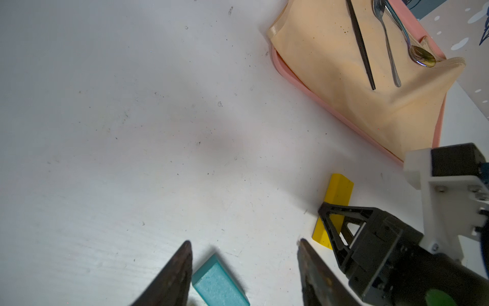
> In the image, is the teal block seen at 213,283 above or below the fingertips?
below
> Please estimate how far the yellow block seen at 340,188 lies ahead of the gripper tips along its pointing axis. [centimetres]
12.3 centimetres
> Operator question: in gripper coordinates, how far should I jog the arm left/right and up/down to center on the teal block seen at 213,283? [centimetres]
3.0 centimetres to the left, then 9.6 centimetres down
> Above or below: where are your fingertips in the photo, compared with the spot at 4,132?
below
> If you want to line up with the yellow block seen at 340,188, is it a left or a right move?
right
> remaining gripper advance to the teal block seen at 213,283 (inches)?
1.3 inches
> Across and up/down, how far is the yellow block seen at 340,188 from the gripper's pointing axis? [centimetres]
13.2 centimetres to the right, then 6.1 centimetres down
